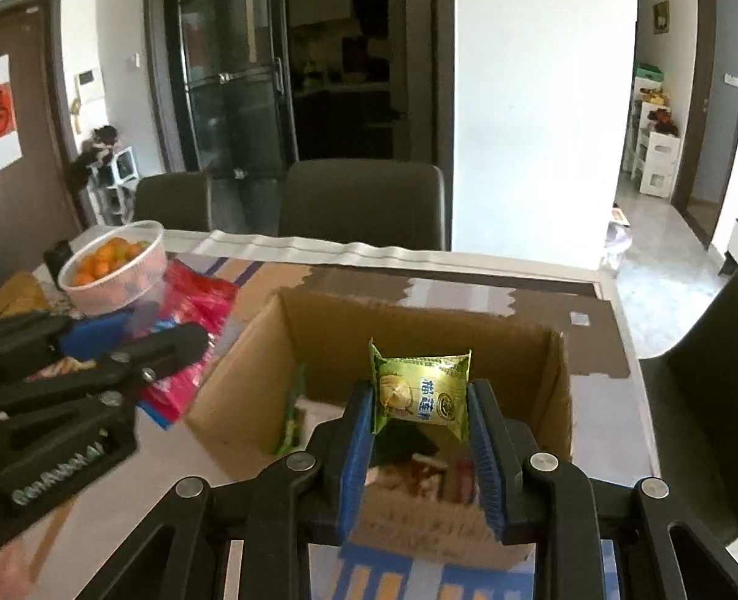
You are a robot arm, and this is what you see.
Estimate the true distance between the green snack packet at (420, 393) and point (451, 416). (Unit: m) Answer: Approx. 0.012m
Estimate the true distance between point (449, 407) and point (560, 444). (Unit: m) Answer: Approx. 0.122m
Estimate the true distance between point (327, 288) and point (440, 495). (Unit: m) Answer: Approx. 0.372m
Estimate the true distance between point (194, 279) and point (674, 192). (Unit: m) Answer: Approx. 3.658m
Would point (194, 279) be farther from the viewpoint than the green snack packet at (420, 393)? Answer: Yes
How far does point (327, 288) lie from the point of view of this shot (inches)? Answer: Approx. 23.1in
